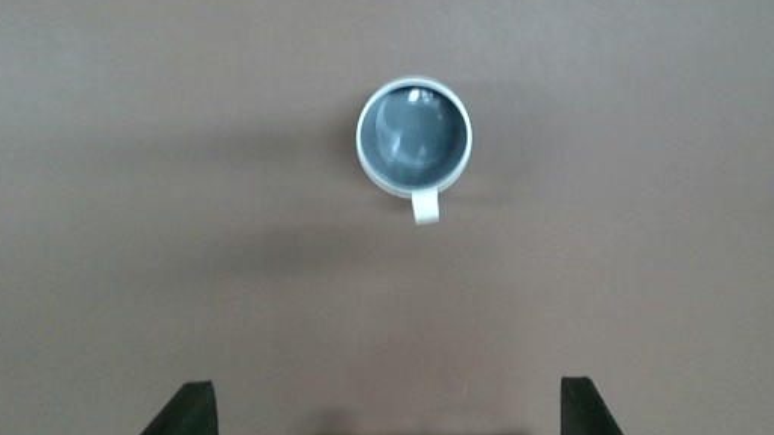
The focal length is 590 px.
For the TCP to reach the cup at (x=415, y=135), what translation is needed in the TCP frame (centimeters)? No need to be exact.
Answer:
Right: 0 cm; up: 6 cm; forward: 33 cm.
